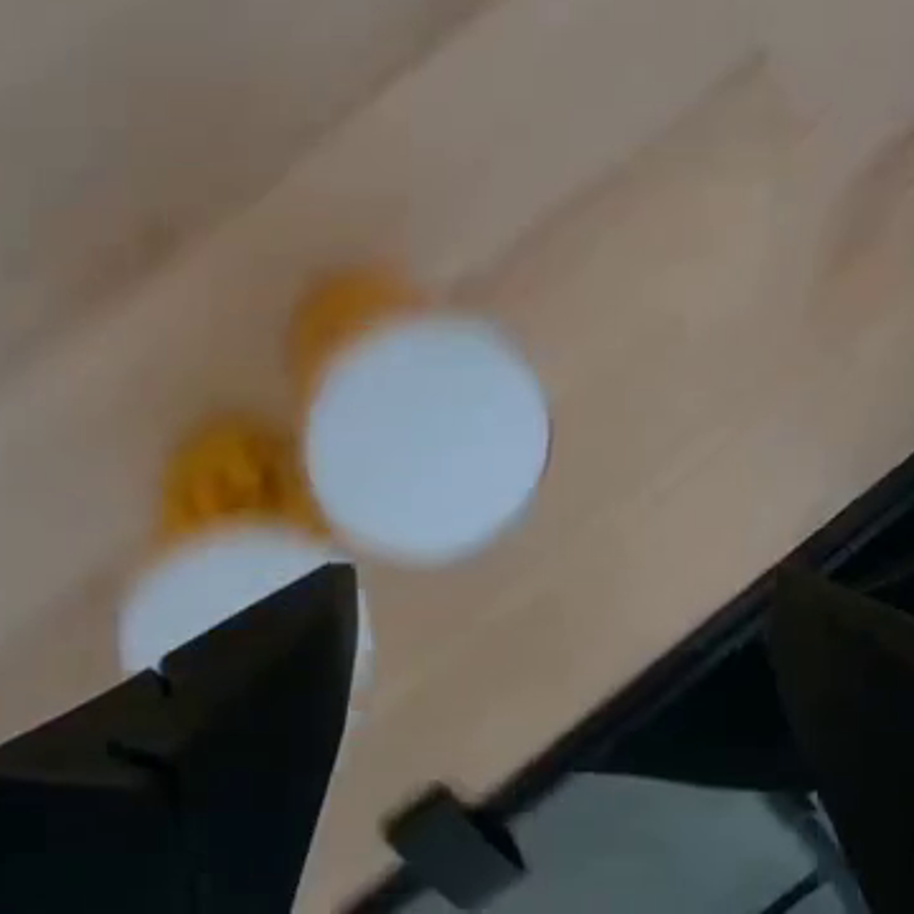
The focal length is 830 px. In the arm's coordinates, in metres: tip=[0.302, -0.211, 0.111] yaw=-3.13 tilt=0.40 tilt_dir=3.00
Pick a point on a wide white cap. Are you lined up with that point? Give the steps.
Wide white cap: pixel (427, 417)
Spot straight below the gripper: (470, 493)
Offset right in the picture ≈ -0.007 m
Offset up in the picture ≈ 0.014 m
Picture right, in the arm's axes = (cos(yaw), sin(yaw)) = (cos(-3.13), sin(-3.13)) = (-1.000, -0.012)
Picture up, in the arm's axes = (-sin(yaw), cos(yaw)) = (0.012, -1.000)
Move = offset right × picture right + offset up × picture up = -0.007 × (-1.000, -0.012) + 0.014 × (0.012, -1.000) = (0.007, -0.014) m
New position = tip + move = (0.302, -0.211) + (0.007, -0.014) = (0.309, -0.225) m
Distance to move = √(0.007² + (-0.014)²) = 0.016 m
Lined up (within 0.02 m)? 0.016 < 0.02, so yes
